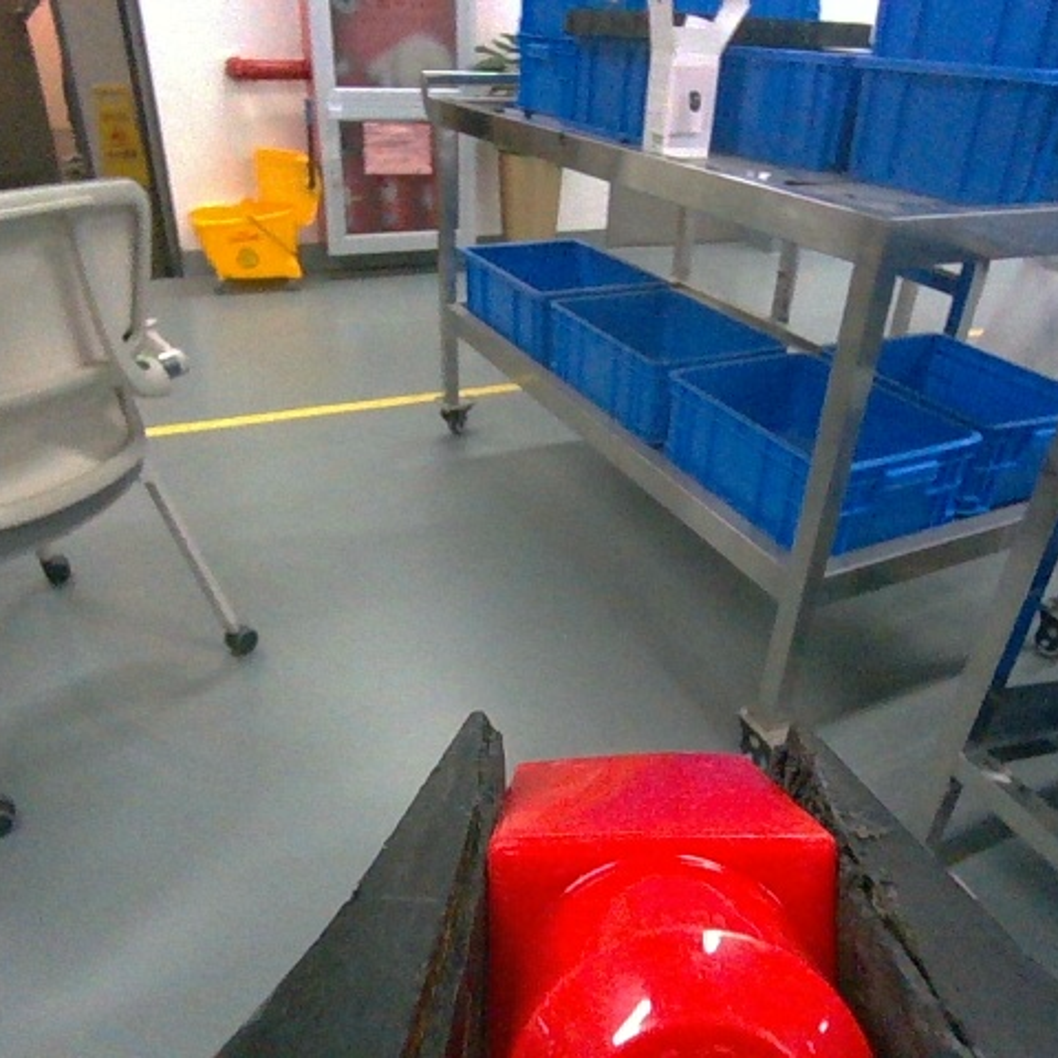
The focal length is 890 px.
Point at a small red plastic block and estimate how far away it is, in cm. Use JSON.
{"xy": [679, 860], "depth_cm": 7.9}
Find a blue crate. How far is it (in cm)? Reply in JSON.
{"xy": [620, 375], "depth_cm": 169.1}
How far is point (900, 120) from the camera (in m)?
1.298
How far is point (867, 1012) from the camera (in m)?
0.066
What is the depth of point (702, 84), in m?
1.465
